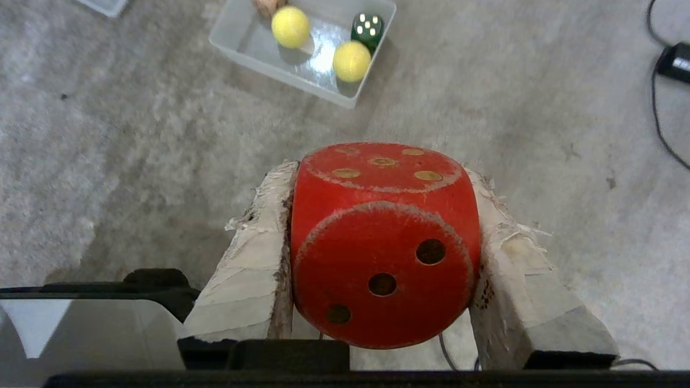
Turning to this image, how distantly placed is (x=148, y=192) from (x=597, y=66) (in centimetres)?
82.4

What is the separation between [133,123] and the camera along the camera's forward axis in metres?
0.637

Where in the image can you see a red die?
(383,243)

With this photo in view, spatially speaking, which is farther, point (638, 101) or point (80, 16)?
point (80, 16)

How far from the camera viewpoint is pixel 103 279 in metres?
0.614

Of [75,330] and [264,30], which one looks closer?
[75,330]

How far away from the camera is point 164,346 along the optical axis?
1.150ft

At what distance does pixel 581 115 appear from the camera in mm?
595

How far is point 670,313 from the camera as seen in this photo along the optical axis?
1.855ft

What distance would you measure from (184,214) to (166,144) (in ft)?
0.439

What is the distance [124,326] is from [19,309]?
4.41 inches

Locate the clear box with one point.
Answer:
(232, 43)

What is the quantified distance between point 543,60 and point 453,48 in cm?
15.8

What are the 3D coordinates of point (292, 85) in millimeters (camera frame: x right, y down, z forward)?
(-94, -197, 620)

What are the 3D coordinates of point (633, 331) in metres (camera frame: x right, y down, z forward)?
(0.470, 0.221, 0.563)

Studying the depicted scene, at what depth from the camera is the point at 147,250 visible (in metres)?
0.614

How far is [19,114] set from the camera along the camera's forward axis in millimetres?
651

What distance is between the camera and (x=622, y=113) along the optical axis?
59.3cm

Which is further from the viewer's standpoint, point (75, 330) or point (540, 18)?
point (540, 18)
